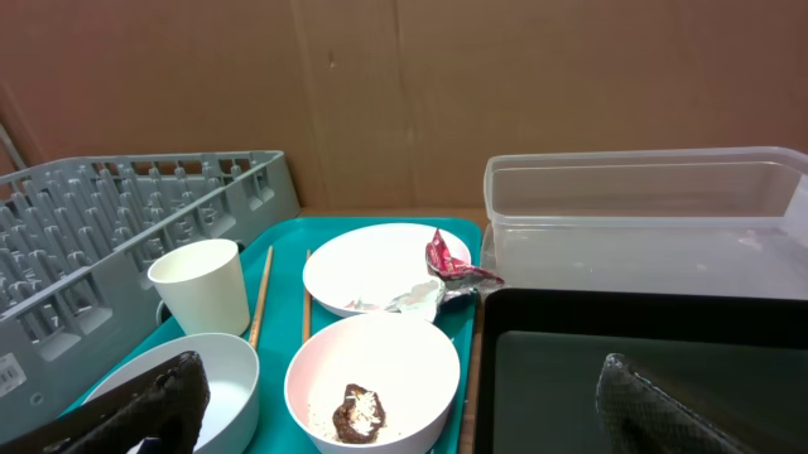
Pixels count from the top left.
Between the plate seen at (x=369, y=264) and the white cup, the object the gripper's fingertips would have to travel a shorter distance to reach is the white cup.
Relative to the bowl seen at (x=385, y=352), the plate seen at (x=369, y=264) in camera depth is farther.
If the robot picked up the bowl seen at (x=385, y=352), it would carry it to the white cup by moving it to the left in the frame.
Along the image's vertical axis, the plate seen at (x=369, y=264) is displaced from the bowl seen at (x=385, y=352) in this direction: up.
